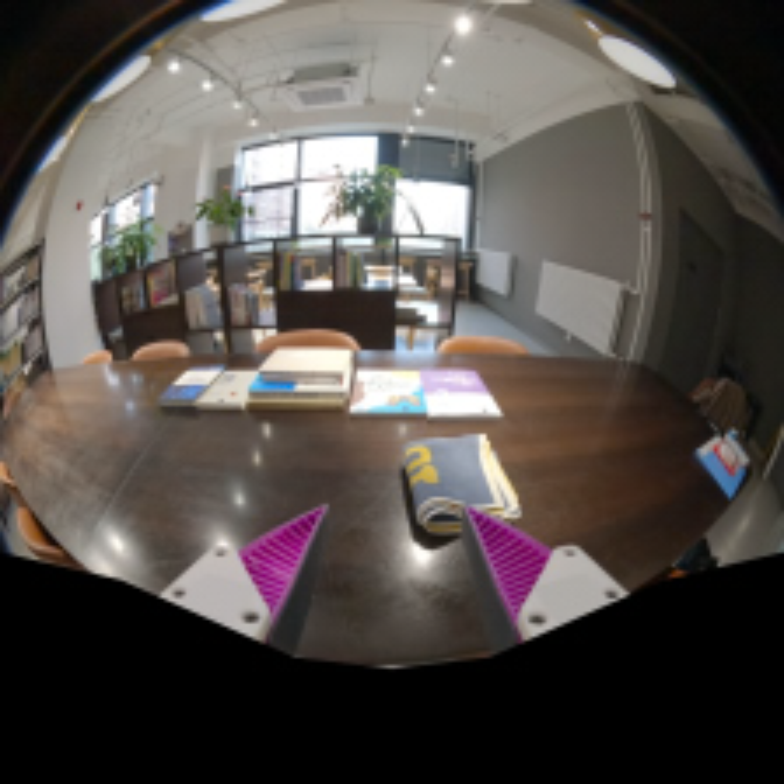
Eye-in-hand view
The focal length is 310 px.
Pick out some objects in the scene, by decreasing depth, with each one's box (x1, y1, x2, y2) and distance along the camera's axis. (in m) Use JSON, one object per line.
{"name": "white radiator", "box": [476, 248, 514, 298], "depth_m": 4.793}
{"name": "white radiator", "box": [536, 262, 626, 357], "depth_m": 2.510}
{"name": "green potted plant", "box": [322, 164, 402, 234], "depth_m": 1.551}
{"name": "orange chair", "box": [438, 336, 528, 354], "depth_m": 1.165}
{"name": "orange chair", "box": [256, 329, 360, 354], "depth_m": 1.132}
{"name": "orange chair", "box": [130, 340, 189, 360], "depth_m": 1.106}
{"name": "purple book", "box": [420, 368, 504, 420], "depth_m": 0.805}
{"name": "white book", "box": [196, 371, 256, 410], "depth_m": 0.781}
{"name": "thick beige book", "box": [259, 346, 354, 385], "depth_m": 0.760}
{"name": "blue and white book", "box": [158, 364, 224, 406], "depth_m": 0.748}

